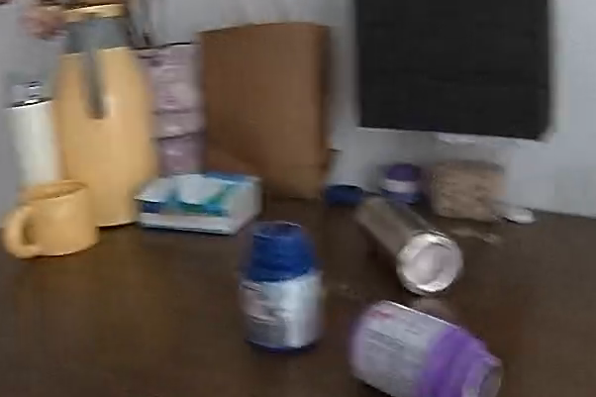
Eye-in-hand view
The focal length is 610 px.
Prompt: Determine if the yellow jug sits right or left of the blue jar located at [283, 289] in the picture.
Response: Left

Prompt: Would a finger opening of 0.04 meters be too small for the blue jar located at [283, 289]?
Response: Yep

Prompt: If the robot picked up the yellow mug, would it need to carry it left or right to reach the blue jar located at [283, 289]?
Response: Right

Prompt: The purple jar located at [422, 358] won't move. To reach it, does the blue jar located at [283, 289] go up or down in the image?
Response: Down

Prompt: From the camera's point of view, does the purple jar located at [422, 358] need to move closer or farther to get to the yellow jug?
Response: Farther

